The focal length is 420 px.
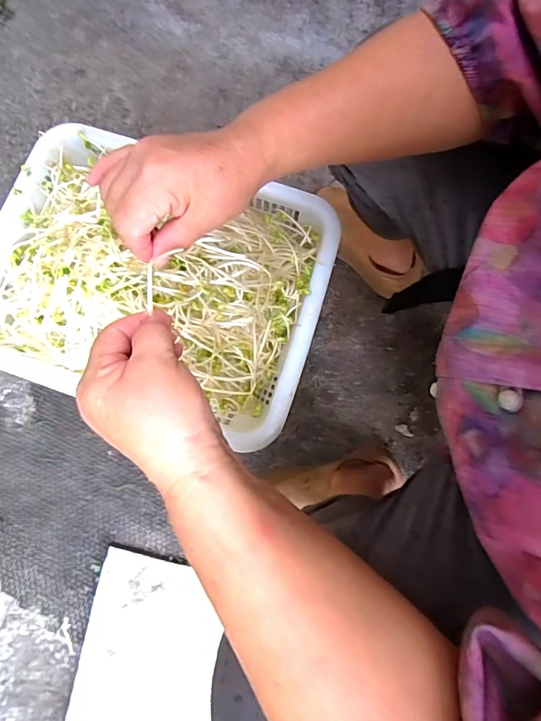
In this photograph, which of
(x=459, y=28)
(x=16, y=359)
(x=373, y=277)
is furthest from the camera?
(x=373, y=277)

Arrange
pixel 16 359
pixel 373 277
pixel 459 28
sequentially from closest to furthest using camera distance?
pixel 459 28, pixel 16 359, pixel 373 277

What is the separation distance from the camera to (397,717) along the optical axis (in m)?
0.226

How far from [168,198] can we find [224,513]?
0.578 feet

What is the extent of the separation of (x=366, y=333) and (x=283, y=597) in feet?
1.903

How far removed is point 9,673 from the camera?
736 mm

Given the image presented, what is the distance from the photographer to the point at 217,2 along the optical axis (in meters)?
0.766

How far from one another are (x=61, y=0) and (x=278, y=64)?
49.4cm

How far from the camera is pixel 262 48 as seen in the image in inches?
30.32

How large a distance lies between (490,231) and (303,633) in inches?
9.42

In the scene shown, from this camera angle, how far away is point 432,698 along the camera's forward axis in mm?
233

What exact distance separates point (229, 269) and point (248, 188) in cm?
14.9

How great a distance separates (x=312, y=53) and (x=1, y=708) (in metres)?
1.273

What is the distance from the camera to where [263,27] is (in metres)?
0.770

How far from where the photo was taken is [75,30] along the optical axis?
758 millimetres

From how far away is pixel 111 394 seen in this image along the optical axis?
240mm

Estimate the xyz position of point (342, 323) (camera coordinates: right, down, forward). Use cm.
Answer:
(12.9, -7.9, 75.9)

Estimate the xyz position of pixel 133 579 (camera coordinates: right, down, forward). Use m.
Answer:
(-0.212, 0.320, 0.722)

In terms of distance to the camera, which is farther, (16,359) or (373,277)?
(373,277)

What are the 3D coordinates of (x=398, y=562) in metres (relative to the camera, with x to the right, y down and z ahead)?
(0.096, 0.144, 0.356)

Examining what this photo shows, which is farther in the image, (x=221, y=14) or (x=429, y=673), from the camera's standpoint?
(x=221, y=14)

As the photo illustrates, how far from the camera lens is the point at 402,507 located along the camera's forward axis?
397 mm

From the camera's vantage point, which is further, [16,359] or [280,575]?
[16,359]
